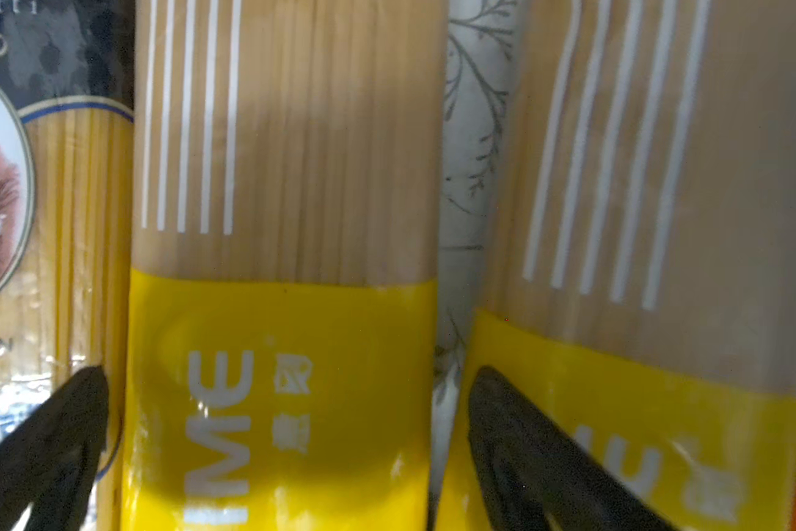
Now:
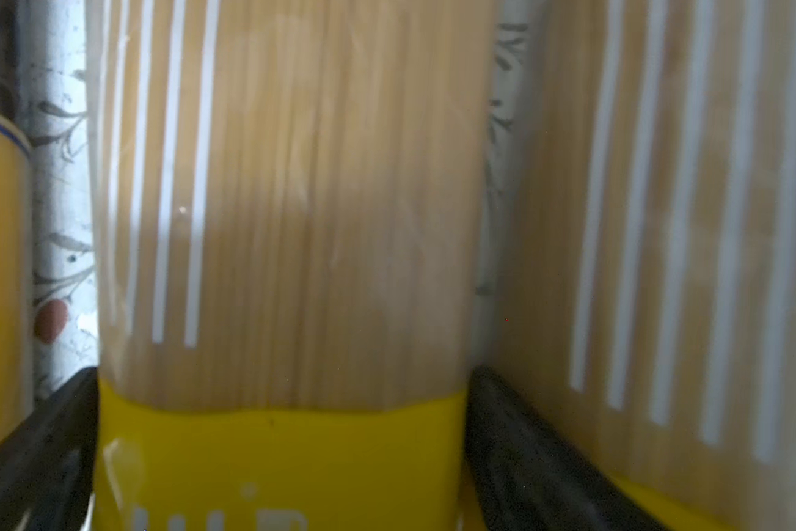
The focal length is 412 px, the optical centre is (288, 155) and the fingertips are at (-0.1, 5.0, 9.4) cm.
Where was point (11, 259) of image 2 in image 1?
[128, 212]
